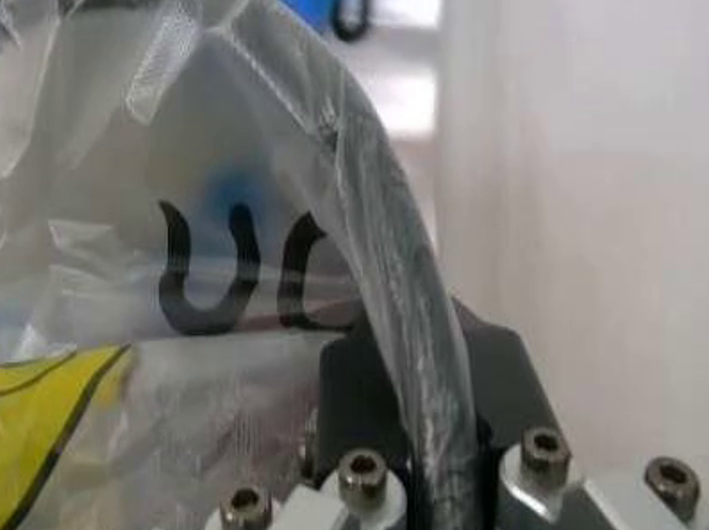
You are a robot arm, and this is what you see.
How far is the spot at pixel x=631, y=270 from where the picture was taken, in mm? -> That's 407 mm.
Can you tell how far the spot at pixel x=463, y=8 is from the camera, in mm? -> Maybe 393 mm.
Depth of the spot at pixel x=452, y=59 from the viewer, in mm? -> Estimated at 400 mm.
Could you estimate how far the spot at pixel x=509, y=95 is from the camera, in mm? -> It's roughly 399 mm from the lens.
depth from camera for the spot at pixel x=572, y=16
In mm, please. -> Maybe 383 mm.
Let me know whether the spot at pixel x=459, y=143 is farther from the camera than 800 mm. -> No.
